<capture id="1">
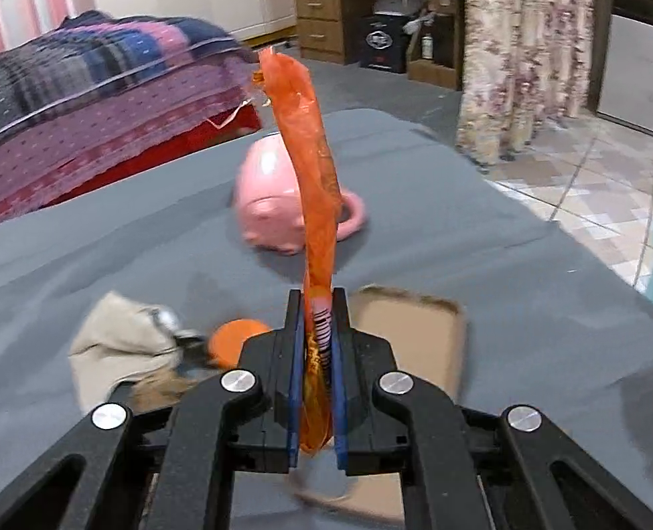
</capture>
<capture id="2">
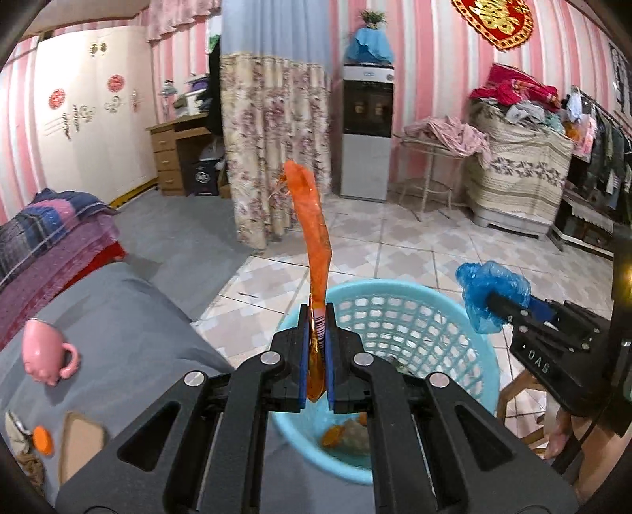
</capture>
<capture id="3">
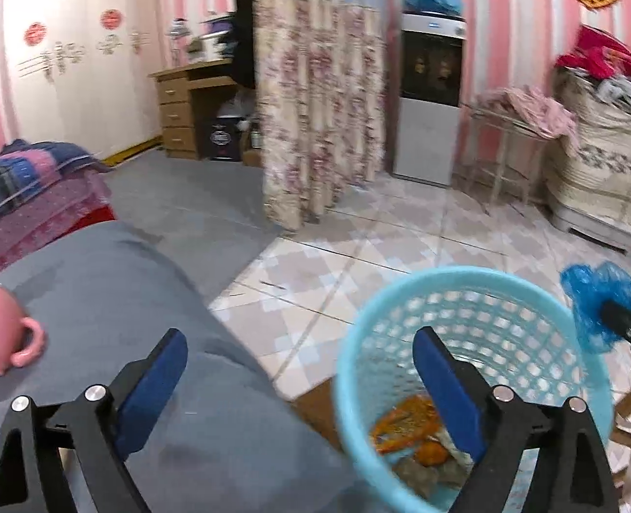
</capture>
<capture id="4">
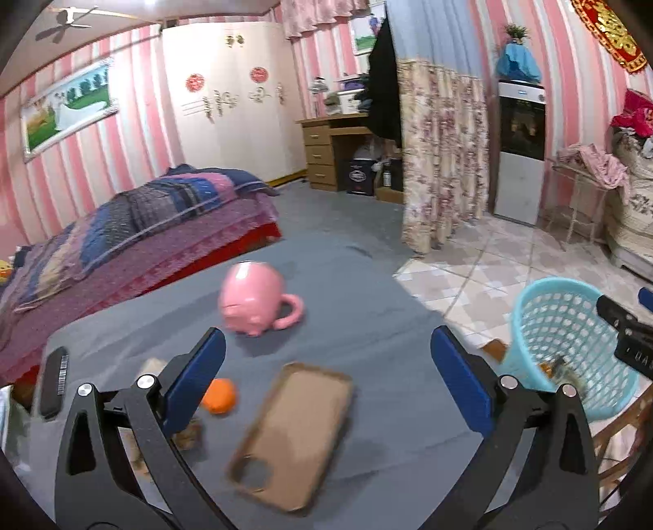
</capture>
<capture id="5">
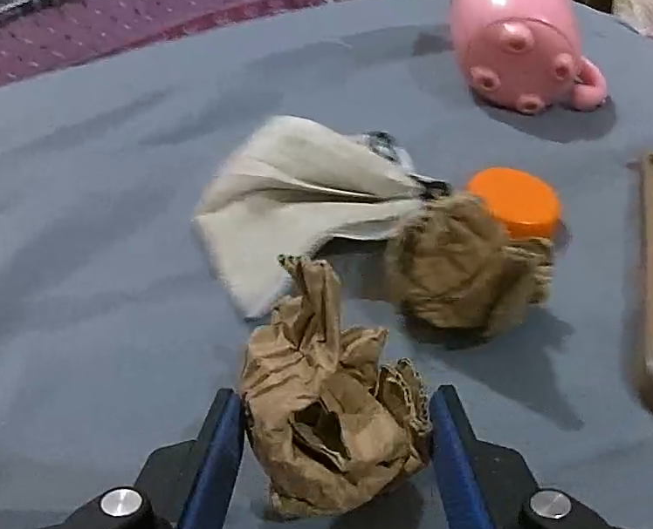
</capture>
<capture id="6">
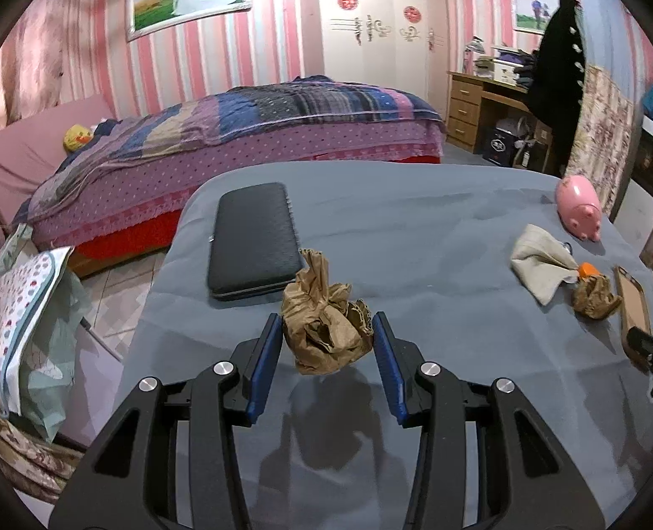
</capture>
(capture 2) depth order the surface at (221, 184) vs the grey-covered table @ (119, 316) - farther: surface at (221, 184)
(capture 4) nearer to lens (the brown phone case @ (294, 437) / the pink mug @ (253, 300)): brown phone case
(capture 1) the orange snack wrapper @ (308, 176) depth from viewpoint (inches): 4
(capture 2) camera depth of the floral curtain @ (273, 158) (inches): 42
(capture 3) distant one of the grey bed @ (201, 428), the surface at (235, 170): surface at (235, 170)
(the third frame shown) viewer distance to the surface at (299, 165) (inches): 41
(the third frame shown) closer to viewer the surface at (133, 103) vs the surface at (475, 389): surface at (475, 389)
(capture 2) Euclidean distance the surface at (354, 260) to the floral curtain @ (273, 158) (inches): 25
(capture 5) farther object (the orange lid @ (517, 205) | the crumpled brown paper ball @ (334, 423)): orange lid
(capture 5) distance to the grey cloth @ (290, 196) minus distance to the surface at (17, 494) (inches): 3
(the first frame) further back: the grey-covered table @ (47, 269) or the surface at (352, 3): surface at (352, 3)
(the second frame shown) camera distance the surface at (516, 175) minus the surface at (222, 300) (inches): 8
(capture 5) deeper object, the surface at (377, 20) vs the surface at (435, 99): surface at (377, 20)
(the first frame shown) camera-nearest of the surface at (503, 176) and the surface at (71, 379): surface at (71, 379)
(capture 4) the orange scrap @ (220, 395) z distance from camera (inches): 9
